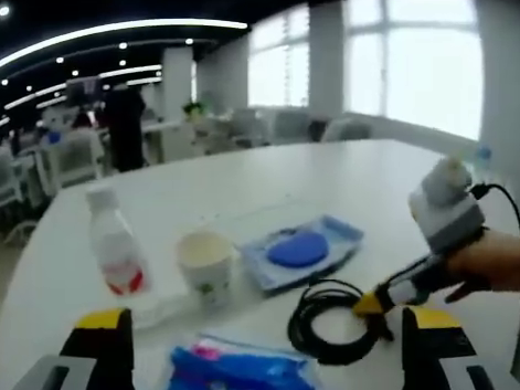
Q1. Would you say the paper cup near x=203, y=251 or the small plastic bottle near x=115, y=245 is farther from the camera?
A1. The paper cup is farther.

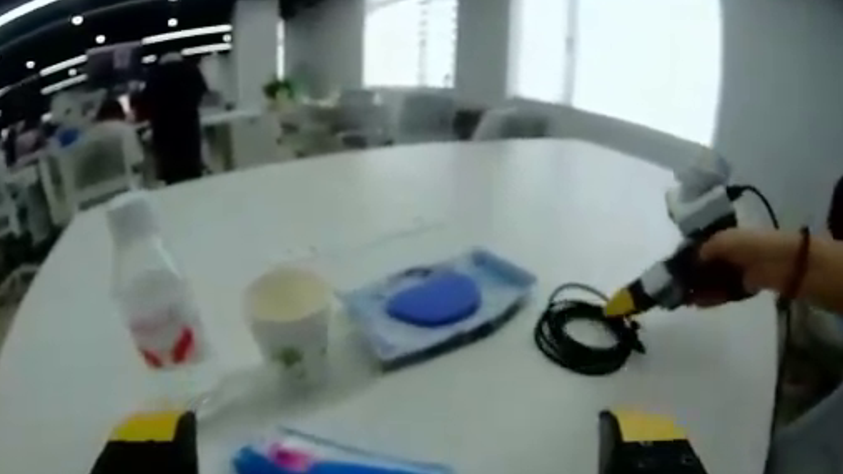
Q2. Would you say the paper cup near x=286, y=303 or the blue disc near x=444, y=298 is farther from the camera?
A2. The blue disc is farther.

